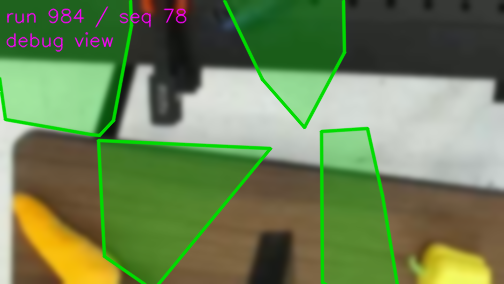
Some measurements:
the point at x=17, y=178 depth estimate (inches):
24
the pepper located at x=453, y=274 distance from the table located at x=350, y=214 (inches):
4
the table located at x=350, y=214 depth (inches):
24
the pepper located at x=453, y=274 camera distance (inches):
22
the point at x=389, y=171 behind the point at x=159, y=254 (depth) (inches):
28
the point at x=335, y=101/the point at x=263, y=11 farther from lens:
point at x=335, y=101
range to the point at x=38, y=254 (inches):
25
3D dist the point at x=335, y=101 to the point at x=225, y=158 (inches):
29
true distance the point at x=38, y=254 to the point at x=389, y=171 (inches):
33
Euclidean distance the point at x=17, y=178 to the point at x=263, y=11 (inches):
11
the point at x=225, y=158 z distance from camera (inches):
24
